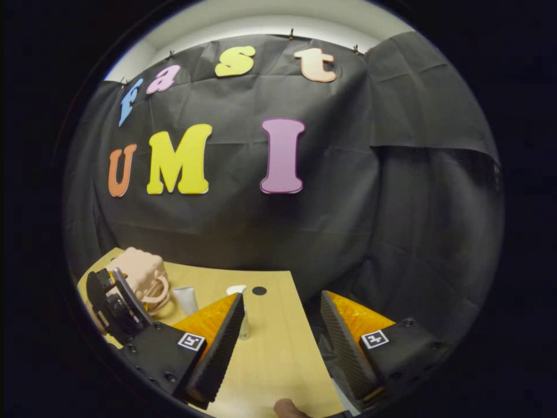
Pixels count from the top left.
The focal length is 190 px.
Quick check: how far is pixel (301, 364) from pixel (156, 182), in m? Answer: Best guess: 0.893 meters.
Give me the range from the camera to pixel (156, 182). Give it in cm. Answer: Looks like 68.6 centimeters.
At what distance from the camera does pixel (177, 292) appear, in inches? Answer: The camera is 14.3 inches from pixel (177, 292).
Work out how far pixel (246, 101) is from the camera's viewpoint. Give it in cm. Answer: The camera is 67.5 centimeters from pixel (246, 101).
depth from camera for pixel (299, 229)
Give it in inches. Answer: It's roughly 31.9 inches from the lens.
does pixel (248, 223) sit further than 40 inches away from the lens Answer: no
